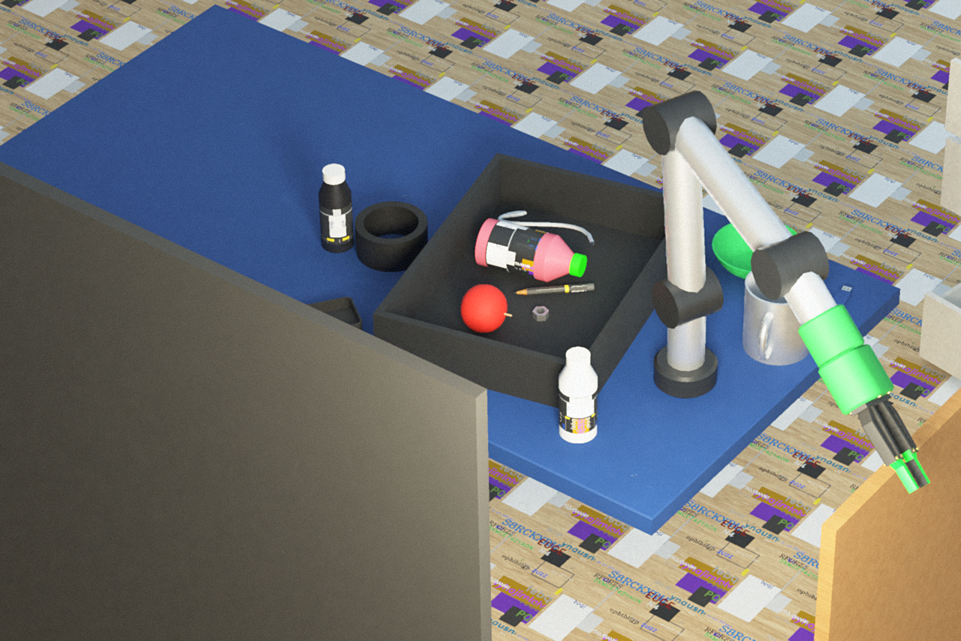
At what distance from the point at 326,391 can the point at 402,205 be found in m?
0.82

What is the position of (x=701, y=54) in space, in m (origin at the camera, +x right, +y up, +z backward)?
(0.446, 0.536, -6.409)

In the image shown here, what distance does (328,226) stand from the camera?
171.80 inches

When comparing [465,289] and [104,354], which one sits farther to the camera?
[465,289]

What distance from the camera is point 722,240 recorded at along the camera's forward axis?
4.36 m

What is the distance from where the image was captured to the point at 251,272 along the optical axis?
4357 millimetres

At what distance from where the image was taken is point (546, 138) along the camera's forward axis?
20.285 feet

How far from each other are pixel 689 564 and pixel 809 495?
26.9 cm

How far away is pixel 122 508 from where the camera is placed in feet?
13.13

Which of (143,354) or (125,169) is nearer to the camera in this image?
(143,354)

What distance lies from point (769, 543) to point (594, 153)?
1.16 meters

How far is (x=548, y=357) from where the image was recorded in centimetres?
407.8

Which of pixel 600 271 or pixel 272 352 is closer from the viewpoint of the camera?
pixel 272 352

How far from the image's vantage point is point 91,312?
3.82 m

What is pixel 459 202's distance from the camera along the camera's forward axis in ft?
14.28

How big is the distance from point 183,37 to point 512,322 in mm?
874

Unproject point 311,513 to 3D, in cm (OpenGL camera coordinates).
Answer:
(-19.9, -22.7, -374.8)
